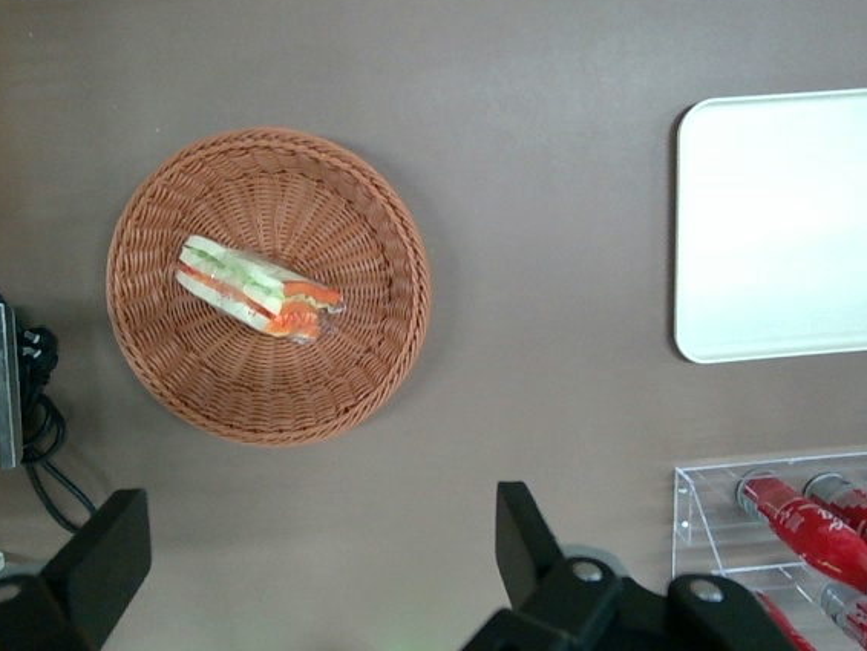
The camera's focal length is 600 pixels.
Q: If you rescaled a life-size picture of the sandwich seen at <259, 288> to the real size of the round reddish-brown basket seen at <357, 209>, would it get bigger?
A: Yes
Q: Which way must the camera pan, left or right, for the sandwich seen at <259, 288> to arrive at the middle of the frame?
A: Left
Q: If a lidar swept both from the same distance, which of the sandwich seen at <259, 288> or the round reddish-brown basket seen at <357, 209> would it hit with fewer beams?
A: The sandwich
